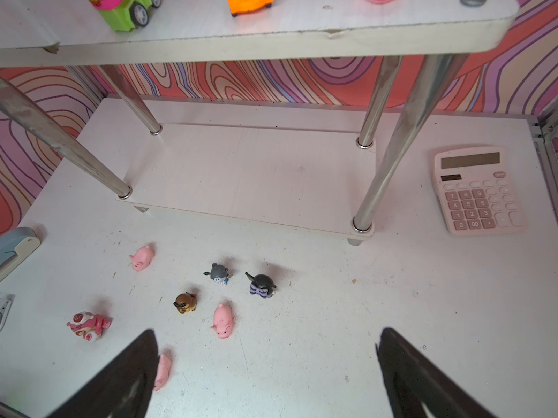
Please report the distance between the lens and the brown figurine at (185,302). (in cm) Looks like 40.2 centimetres.
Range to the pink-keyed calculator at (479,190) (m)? About 0.423 metres.
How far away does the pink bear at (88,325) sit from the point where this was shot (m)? Depth: 0.405 metres.
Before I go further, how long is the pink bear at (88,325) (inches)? It's 2.3 inches long.
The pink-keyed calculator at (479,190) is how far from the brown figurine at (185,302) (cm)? Roughly 55.6 centimetres in a straight line.
